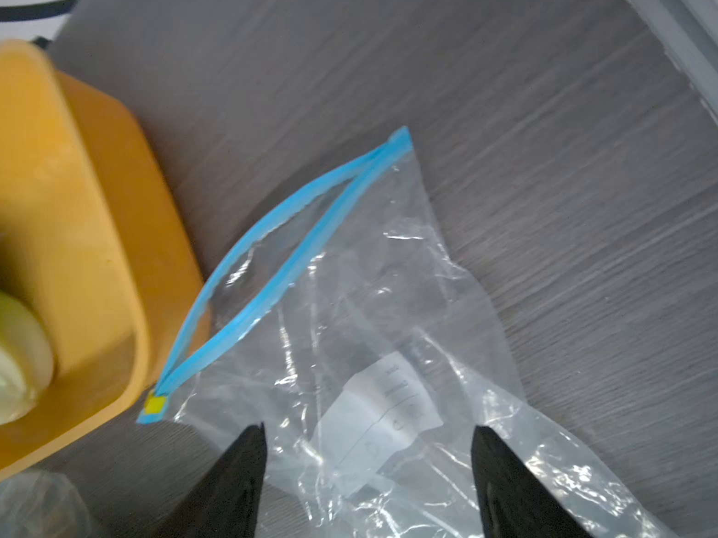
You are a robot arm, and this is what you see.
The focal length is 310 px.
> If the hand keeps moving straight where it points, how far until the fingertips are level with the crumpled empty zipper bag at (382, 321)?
10.6 centimeters
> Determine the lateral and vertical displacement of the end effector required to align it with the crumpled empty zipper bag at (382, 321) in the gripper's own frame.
right by 0.2 centimeters; down by 3.5 centimeters
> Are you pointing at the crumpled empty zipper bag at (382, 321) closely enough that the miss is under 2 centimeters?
nope
